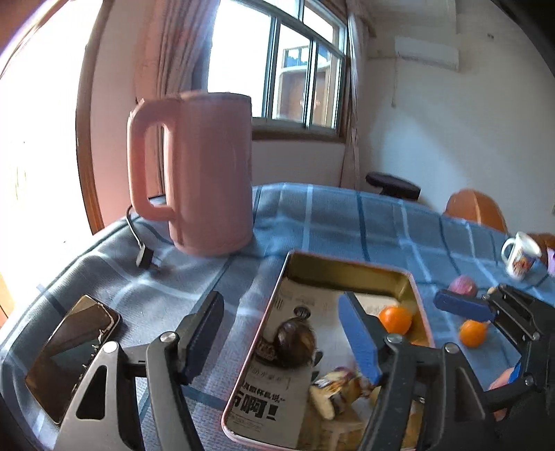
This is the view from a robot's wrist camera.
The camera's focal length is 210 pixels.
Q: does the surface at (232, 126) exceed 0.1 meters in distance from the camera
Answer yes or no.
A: Yes
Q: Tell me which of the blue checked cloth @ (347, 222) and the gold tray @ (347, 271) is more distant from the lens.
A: The blue checked cloth
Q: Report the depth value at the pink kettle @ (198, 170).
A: Around 0.245 meters
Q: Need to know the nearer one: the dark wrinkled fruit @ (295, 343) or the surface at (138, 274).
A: The dark wrinkled fruit @ (295, 343)
